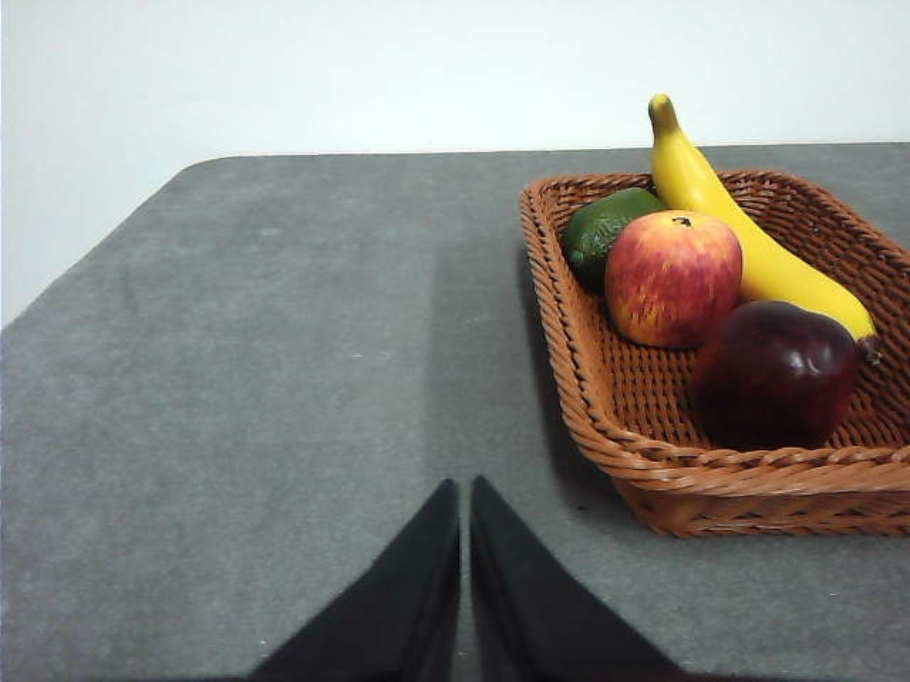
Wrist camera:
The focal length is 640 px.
right or left: where does the green fruit seen at (595,226) have to go to get to the wicker basket seen at (801,216)?
Right.
In the frame, is the banana to the right or to the left of the green fruit seen at (595,226)?
Right.
Does the red-orange apple have to move left or right to be centred horizontally in the picture?
Left.
Is the measured width of the red-orange apple above 0.047 m?
Yes.
